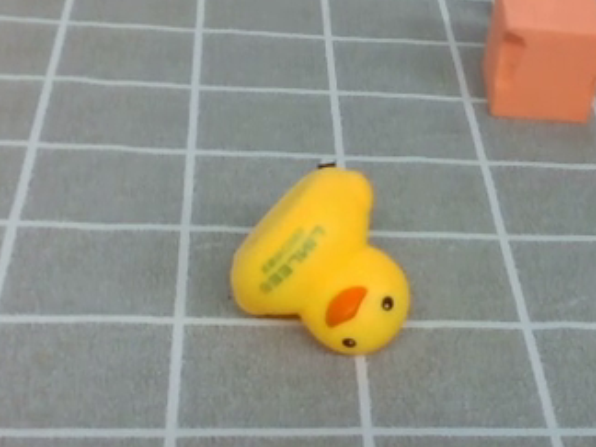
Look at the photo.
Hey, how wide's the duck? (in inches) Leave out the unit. 1.8
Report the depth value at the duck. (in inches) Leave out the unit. 11.5
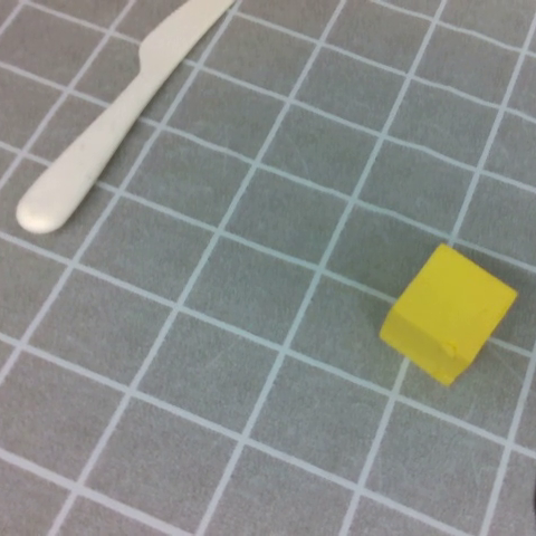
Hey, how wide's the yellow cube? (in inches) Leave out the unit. 1.3
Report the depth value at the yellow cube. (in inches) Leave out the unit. 9.5
